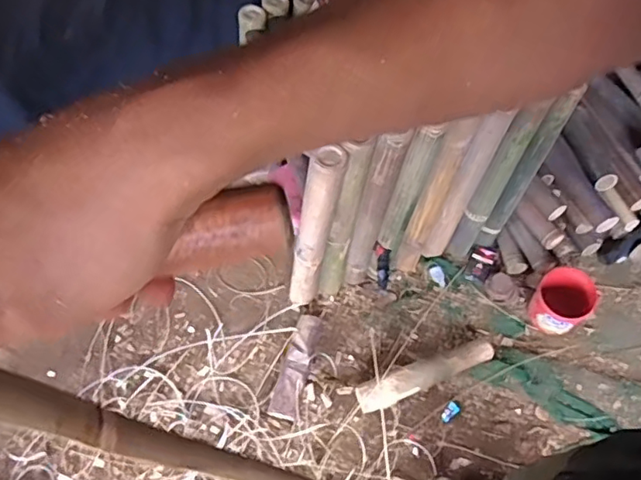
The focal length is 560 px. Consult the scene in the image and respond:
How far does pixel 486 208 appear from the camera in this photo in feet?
4.77

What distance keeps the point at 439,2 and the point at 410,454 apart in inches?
51.77

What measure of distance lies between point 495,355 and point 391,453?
0.36 meters

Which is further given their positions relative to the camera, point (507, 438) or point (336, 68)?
point (507, 438)

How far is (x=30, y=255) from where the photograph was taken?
174 millimetres

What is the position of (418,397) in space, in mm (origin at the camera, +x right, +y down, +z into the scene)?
(246, 397, 1406)

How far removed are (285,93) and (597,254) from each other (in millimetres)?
1600

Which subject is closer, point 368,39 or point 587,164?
point 368,39

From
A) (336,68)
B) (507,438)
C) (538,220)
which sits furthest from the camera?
(538,220)

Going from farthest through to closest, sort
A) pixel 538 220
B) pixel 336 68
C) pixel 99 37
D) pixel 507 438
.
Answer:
pixel 99 37
pixel 538 220
pixel 507 438
pixel 336 68

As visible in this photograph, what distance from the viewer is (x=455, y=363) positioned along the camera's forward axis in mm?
1391

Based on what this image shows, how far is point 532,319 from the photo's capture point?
4.889ft

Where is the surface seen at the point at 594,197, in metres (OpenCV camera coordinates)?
(0.728, -0.115, 1.459)

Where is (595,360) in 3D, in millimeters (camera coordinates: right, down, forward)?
(711, 312, 1416)

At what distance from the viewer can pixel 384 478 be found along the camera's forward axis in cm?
133.4

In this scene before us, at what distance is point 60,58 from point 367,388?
1.34m

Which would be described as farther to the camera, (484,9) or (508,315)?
(508,315)

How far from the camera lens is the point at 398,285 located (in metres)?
1.60

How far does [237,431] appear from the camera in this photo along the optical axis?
141.6 cm

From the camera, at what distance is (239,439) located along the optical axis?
4.599 ft

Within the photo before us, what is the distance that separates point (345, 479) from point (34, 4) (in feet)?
5.04

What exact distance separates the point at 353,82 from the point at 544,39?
0.278 feet

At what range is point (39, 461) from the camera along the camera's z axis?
145.2 cm
